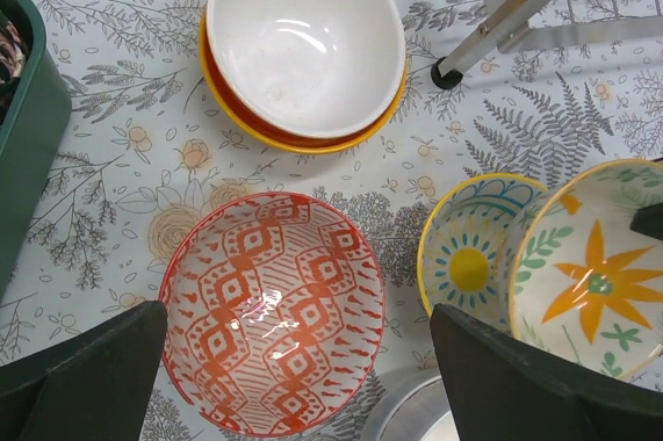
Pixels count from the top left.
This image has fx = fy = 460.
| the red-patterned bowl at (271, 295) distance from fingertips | 0.116 metres |
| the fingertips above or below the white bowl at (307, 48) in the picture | below |
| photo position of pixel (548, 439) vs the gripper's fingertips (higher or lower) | lower |
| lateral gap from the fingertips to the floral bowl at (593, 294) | 0.178 metres to the right |
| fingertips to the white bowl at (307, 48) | 0.213 metres |
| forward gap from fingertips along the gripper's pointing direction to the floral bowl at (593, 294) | 0.077 metres |
